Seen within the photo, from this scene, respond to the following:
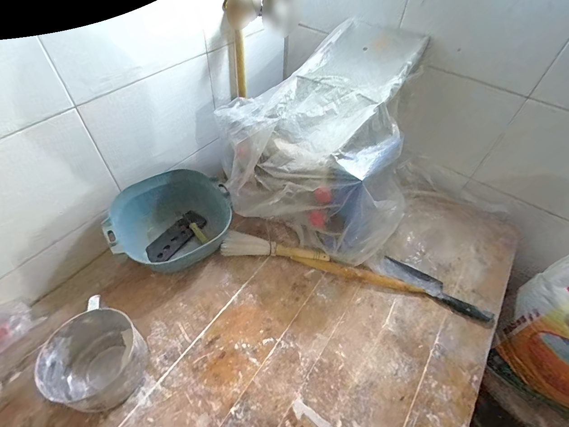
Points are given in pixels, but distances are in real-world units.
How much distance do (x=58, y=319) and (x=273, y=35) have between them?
95.2 centimetres

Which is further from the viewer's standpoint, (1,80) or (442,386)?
(442,386)

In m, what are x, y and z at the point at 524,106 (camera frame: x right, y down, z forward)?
(0.599, -0.267, 0.749)

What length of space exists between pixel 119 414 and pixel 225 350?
0.191 meters

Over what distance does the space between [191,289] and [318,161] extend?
0.392 meters

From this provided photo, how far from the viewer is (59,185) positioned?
63.2cm

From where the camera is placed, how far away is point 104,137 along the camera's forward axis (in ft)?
2.074

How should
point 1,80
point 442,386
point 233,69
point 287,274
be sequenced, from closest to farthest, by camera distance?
point 1,80 < point 442,386 < point 287,274 < point 233,69

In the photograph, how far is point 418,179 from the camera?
86.7cm

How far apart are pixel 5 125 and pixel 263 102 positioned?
46.1cm

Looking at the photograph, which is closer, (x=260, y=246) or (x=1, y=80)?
(x=1, y=80)

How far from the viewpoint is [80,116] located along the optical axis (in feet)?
1.878

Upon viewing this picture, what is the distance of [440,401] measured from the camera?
53.6cm

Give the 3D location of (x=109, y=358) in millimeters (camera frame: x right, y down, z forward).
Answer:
(-328, 272, 563)

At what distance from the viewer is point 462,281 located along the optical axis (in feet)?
2.277

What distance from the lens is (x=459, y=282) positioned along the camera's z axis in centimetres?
69.1

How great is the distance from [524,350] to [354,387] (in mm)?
537

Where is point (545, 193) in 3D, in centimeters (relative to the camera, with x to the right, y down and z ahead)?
(63.1, -4.9, 72.5)

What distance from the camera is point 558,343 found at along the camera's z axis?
0.693 m

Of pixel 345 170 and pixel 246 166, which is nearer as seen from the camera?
pixel 345 170

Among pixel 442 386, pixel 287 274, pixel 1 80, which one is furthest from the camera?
pixel 287 274

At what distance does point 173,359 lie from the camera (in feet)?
1.848

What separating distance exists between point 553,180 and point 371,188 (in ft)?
1.520
